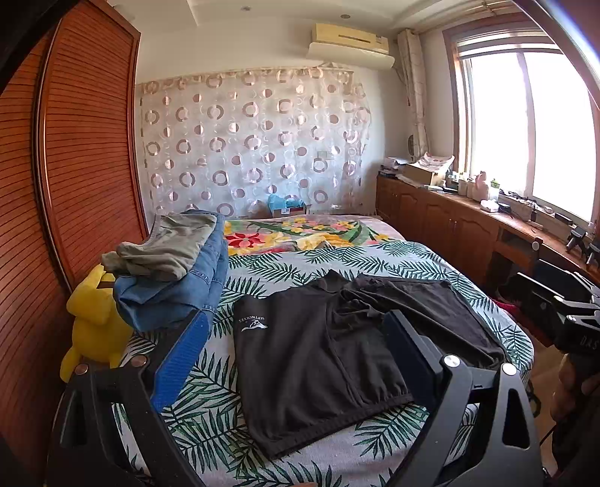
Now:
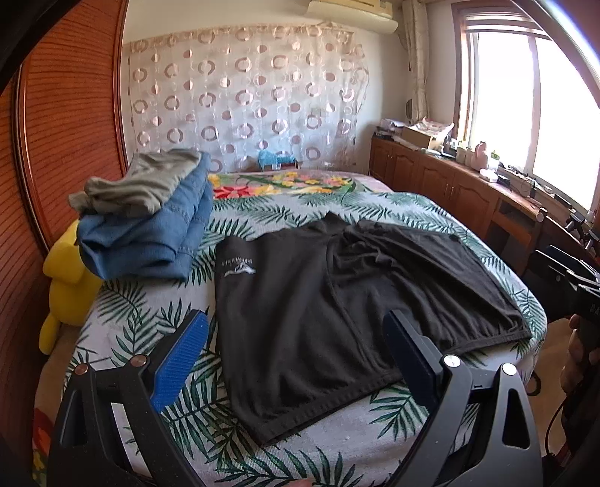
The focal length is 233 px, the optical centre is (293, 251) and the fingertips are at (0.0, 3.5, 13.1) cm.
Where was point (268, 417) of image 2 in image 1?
[276, 438]
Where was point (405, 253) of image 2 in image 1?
[395, 306]
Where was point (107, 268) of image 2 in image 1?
[141, 321]
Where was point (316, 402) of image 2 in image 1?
[312, 428]
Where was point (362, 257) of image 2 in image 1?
[355, 313]
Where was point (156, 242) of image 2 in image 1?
[184, 303]
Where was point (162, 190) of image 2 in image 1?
[186, 258]
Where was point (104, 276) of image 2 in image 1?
[139, 328]
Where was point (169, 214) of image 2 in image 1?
[193, 279]
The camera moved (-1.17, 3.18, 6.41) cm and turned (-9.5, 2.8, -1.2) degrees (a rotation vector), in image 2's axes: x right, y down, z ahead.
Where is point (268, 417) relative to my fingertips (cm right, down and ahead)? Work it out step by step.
In image 1: (276, 438)
Lens distortion: too large to triangulate
Depth ~ 14.8 cm
Right of the camera ~ -1.9 cm
Down from the camera ~ 13.0 cm
From the fingertips = (right, down, depth) - fingertips = (-1.9, 13.0, 14.8) - (0.0, 3.5, 13.1) = (-1.9, 9.5, 1.7) cm
Between the fingers? no
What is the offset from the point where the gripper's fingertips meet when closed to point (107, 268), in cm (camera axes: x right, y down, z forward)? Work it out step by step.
In image 1: (141, 321)
Lens distortion: too large to triangulate
Depth ~ 22.2 cm
Right of the camera ~ -23.3 cm
Down from the camera ~ 2.0 cm
From the fingertips = (right, down, depth) - fingertips = (-23.3, 2.0, 22.2) - (0.0, 3.5, 13.1) = (-23.3, -1.5, 9.1) cm
Between the fingers? no
